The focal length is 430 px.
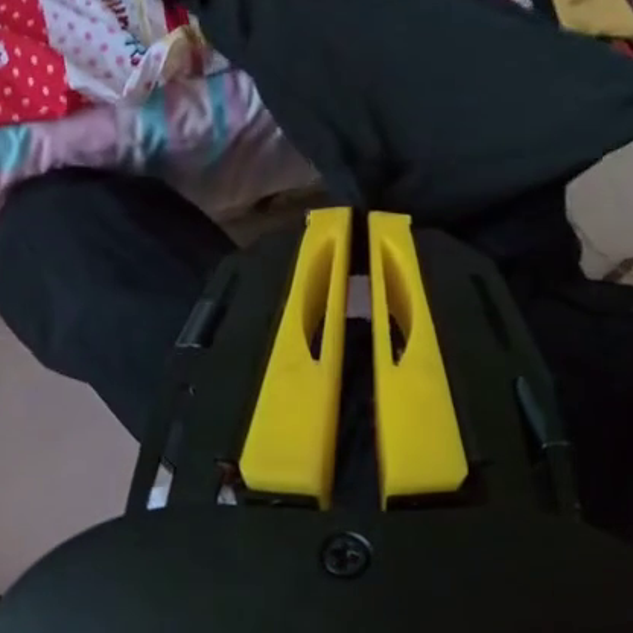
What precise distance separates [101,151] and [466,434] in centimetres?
40.4

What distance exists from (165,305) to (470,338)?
285 mm

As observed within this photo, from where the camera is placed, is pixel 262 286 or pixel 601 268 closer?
pixel 262 286

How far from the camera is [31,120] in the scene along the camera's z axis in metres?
0.306

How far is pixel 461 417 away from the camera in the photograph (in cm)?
7.3

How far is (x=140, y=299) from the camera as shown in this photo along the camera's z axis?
324mm

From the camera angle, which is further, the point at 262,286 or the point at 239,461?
the point at 262,286

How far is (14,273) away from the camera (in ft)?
1.042

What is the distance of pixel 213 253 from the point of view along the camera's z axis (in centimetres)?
37.8

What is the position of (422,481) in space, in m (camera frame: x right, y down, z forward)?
(0.016, 0.027, 0.067)

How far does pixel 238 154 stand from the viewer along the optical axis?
44.9 centimetres

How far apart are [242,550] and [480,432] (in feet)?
0.140

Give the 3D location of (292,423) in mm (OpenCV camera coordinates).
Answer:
(-4, 19, 75)

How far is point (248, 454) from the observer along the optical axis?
71 millimetres

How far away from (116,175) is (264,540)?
0.396 metres

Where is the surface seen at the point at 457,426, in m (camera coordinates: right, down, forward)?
(0.024, 0.020, 0.072)

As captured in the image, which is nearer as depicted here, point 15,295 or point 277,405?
point 277,405

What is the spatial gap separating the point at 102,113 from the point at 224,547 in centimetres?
39.6

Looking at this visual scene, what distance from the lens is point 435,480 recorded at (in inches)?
2.63

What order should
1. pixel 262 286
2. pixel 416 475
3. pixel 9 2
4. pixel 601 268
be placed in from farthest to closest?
1. pixel 601 268
2. pixel 9 2
3. pixel 262 286
4. pixel 416 475

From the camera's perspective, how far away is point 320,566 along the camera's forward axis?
0.175 ft

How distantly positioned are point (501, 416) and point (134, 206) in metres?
0.363

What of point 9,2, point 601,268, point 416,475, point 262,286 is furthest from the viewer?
point 601,268
